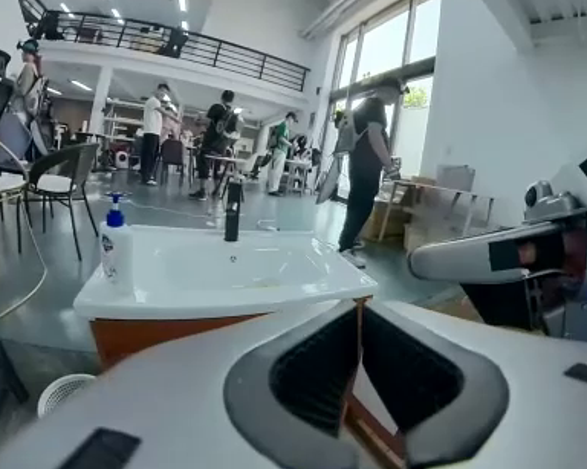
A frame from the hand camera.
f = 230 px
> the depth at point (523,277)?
Approx. 10.1 centimetres.
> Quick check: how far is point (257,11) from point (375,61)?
Approx. 364.7 centimetres.
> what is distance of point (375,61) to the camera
Approx. 355.7 centimetres.
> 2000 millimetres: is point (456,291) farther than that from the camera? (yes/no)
No.
